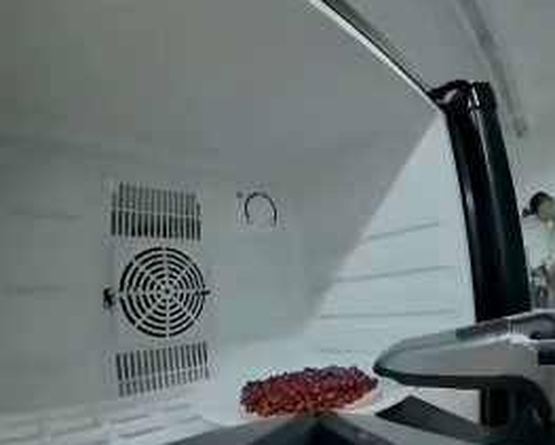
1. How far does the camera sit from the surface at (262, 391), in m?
About 0.179 metres
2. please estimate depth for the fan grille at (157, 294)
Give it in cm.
About 26.8 centimetres
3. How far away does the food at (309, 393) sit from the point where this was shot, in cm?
About 16.7 centimetres
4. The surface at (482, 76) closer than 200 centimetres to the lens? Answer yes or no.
No
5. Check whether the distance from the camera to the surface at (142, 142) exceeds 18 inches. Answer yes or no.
No
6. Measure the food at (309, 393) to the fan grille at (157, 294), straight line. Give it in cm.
About 16.5 centimetres
